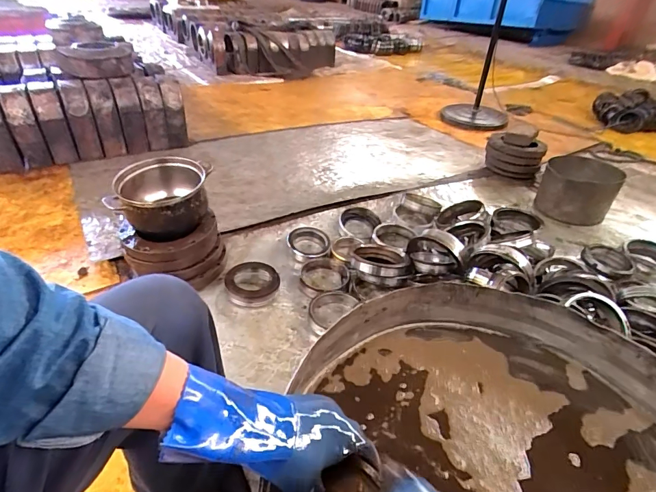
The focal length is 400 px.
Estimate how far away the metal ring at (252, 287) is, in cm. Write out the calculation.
Edges: (223, 282), (280, 282)
Actual size ≈ 15.4 cm
Size in the image = 280 - 223 = 57 px
Depth = focal length × actual size / size in the image = 400 × 15.4 / 57 = 108.1 cm
